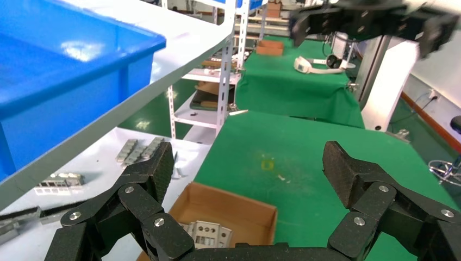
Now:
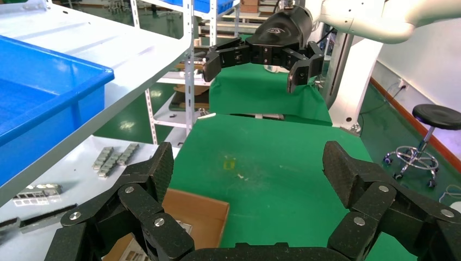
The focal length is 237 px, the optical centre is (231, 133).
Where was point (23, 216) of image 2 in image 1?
[43, 205]
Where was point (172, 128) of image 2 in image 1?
[191, 127]
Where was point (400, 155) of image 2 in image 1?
[433, 169]
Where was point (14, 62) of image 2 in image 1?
[52, 27]
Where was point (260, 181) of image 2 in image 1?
[303, 185]
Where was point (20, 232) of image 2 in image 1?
[40, 223]
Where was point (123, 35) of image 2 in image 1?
[161, 16]
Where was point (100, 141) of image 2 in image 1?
[124, 133]
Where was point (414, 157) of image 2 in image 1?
[449, 173]
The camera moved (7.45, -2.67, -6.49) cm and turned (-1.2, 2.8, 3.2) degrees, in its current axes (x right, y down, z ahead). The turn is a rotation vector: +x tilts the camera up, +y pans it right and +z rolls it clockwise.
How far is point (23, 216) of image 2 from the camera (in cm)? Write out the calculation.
Same point in image 1: (43, 205)
Lens distortion: small
With the camera's turn undone = (43, 205) rotated by (1.2, -2.8, -3.2) degrees = (29, 213)
Disparity in x = 29 − 23 = 6 px, too small to triangulate
Estimated depth ≈ 65.8 cm
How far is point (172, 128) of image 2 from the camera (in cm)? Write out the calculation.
Same point in image 1: (191, 127)
Lens distortion: small
With the camera's turn undone = (191, 127) rotated by (1.2, -2.8, -3.2) degrees = (179, 125)
Disparity in x = 179 − 172 = 7 px, too small to triangulate
Estimated depth ≈ 218.8 cm
